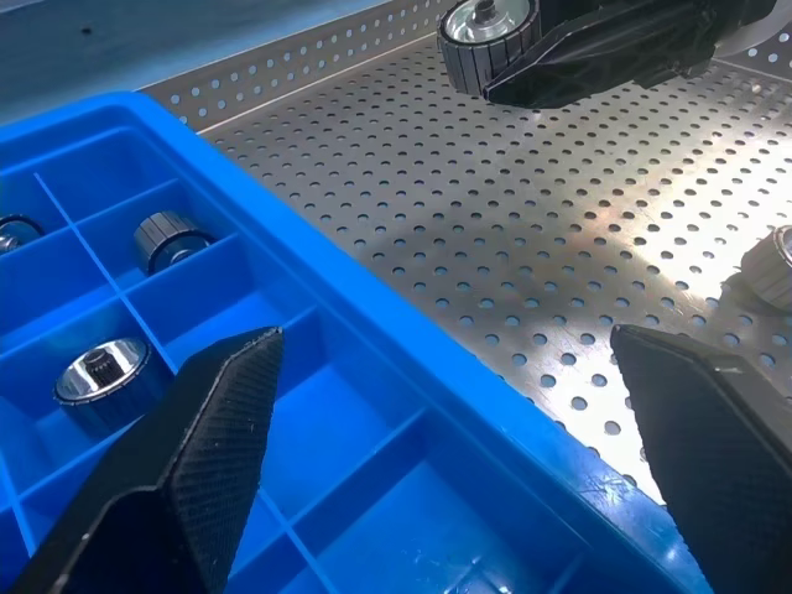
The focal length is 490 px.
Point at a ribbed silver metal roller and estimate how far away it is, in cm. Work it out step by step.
Pixel: (485, 34)
Endpoints: (439, 47), (529, 47)
Apparent span = 529 − 439 = 90 px
True span ≈ 3.2 cm
Distance = focal length × true span / apparent span = 490 × 3.2 / 90 = 17.4 cm
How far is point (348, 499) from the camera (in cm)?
14.3
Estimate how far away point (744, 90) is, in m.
0.364
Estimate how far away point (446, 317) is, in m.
0.224
